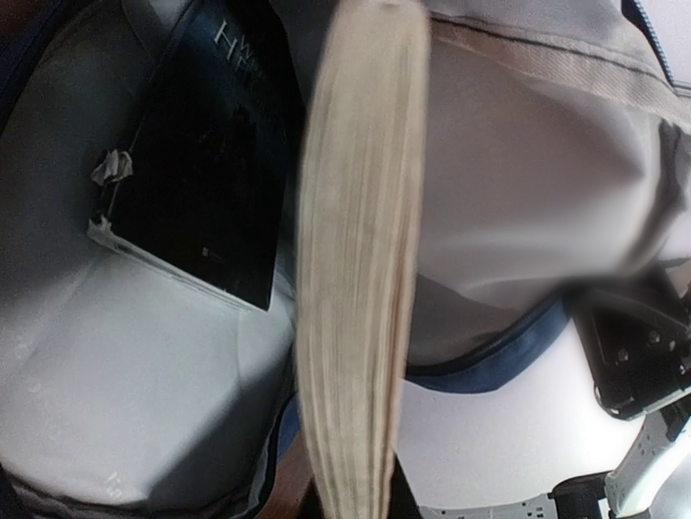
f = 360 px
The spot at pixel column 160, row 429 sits 16 centimeters from the camera.
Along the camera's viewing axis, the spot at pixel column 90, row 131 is 12 centimeters out.
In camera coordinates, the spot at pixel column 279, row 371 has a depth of 29 centimeters.
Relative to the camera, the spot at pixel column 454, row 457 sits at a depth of 62 centimeters.
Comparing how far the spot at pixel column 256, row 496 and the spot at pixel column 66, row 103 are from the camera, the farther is the spot at pixel column 256, row 496.
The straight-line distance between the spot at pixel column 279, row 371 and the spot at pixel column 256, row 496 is 12 centimeters.
